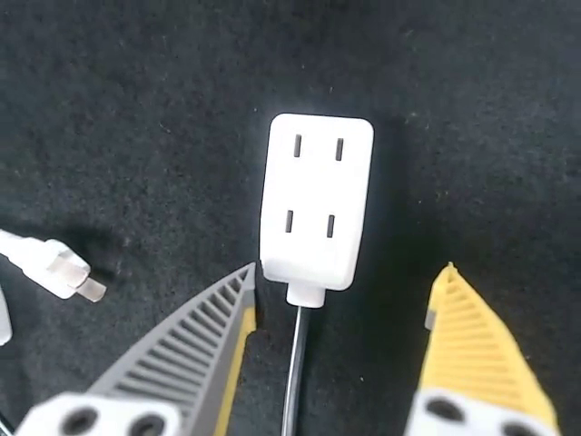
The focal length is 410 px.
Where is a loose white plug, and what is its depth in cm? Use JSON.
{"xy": [64, 273], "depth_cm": 14.3}
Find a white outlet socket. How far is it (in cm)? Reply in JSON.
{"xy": [317, 209], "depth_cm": 11.7}
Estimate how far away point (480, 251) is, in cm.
13.0
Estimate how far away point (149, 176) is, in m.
0.154
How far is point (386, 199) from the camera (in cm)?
13.6
